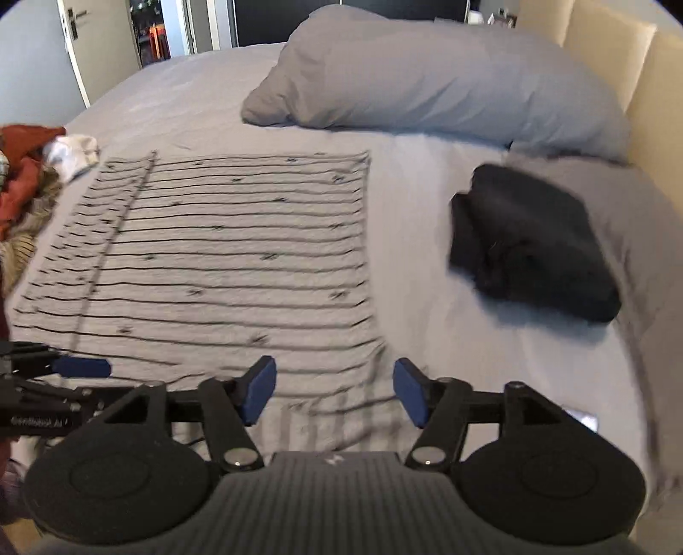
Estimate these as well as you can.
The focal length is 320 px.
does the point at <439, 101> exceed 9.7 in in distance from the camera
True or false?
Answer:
true
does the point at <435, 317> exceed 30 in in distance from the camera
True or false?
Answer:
false
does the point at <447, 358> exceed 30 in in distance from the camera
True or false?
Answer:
false
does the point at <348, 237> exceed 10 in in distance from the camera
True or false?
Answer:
true
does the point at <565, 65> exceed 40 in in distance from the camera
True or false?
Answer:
false
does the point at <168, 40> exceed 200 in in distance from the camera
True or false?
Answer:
false
